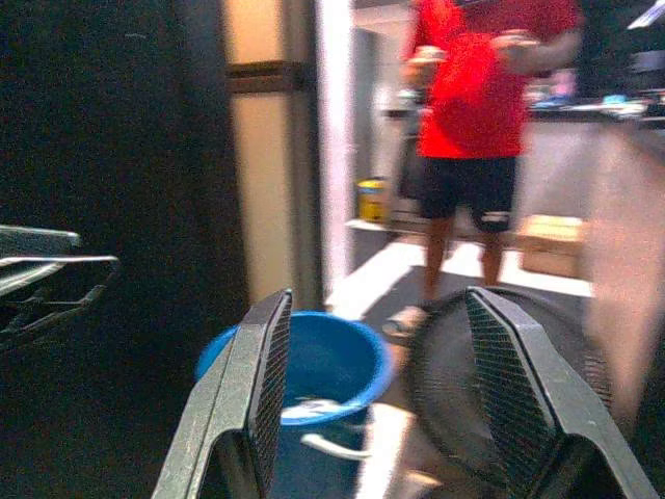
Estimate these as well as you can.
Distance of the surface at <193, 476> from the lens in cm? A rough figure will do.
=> 6
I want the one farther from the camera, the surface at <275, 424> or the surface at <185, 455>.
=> surface at <275, 424>
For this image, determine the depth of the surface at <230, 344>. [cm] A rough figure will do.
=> 8
